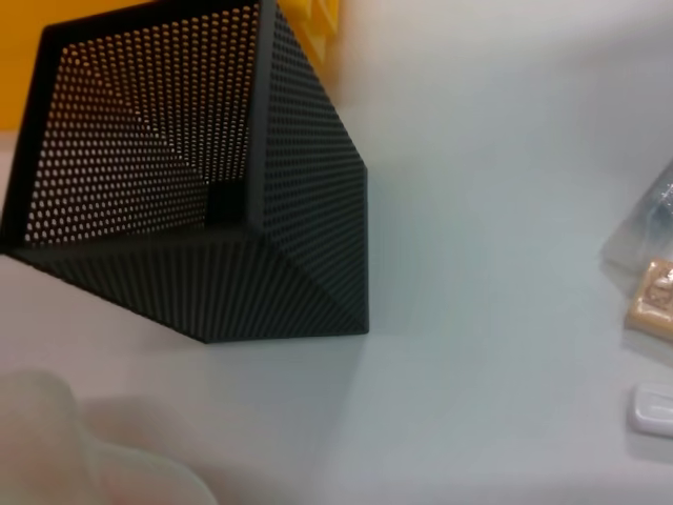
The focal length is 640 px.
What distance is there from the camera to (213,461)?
0.242 m

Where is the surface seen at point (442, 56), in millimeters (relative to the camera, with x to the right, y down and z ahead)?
(48, -85, 275)

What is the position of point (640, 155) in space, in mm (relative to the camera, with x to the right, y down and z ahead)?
(112, -36, 233)

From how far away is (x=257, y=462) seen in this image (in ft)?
0.777

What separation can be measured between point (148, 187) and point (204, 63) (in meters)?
0.054

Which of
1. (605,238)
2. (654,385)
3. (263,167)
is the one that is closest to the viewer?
(263,167)

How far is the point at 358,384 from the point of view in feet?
0.772

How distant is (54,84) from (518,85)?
0.172 metres

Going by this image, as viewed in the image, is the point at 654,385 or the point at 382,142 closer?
the point at 654,385

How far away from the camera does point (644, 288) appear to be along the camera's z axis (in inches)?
8.10

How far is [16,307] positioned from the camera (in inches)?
11.73

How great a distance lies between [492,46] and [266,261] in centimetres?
15.9

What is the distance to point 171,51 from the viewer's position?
0.194 metres

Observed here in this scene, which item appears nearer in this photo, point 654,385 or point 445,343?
point 654,385

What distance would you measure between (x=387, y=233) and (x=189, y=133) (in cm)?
8.4

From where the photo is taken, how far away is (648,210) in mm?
216

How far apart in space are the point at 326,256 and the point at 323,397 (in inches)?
2.58

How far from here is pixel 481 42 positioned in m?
0.271

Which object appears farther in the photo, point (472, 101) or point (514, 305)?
point (472, 101)

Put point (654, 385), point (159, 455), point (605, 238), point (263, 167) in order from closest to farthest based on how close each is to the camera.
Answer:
point (263, 167) < point (654, 385) < point (605, 238) < point (159, 455)

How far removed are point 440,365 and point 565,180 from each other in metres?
0.083

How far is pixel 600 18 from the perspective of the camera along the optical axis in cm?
25.8

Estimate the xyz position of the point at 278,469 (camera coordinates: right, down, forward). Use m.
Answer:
(-0.019, 0.078, 0.233)
